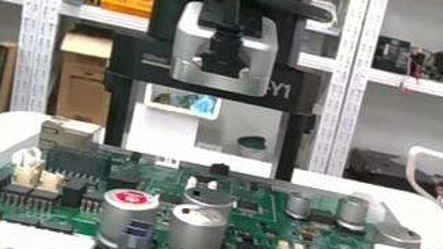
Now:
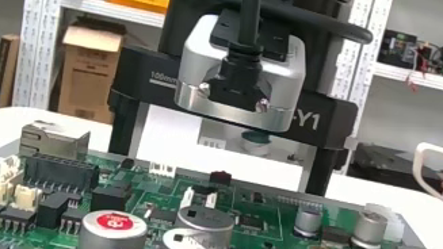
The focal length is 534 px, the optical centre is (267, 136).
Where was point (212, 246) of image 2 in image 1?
[214, 218]
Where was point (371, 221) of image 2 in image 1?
[354, 204]
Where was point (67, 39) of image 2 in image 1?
[64, 46]
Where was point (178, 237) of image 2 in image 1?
[185, 210]
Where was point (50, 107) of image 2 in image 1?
[48, 112]
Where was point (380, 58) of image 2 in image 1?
[374, 64]
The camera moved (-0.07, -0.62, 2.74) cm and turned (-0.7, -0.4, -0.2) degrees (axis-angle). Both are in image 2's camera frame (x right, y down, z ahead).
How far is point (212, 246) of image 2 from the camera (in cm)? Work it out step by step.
Match in image 1: (214, 218)
Lens distortion: small
Corrected for the turn = (214, 218) rotated by (0.7, 0.4, 0.2) degrees = (218, 211)
Shift in y = 211 - 246 = -35 px
Pixels from centre = 211 - 136 = 75 px
Depth = (focal length * move down - pixels from centre * move ahead) / shift = (534 * (-0.62) - 75 * 2.74) / (-35) = (-331.08 - 205.5) / (-35) = -536.58 / (-35) = 15.3 cm
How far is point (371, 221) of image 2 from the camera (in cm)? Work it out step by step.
Match in image 1: (354, 204)
Lens distortion: small
Corrected for the turn = (354, 204) rotated by (0.7, 0.4, 0.2) degrees = (357, 198)
Shift in y = 198 - 221 = -23 px
Pixels from centre = 198 - 136 = 62 px
Depth = (focal length * move down - pixels from centre * move ahead) / shift = (534 * (-0.62) - 62 * 2.74) / (-23) = (-331.08 - 169.88) / (-23) = -500.96 / (-23) = 21.8 cm
